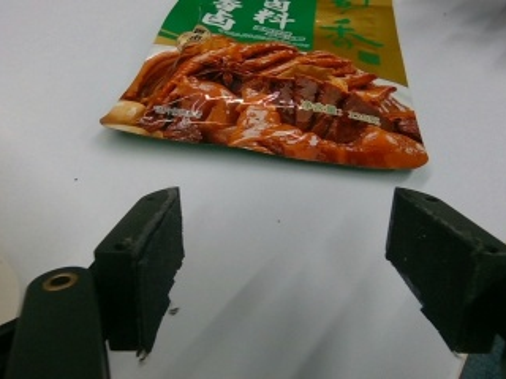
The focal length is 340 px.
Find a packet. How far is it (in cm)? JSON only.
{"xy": [271, 76], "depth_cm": 19.9}
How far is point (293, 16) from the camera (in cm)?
25.5
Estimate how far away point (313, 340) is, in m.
0.12
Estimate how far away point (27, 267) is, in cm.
14.1
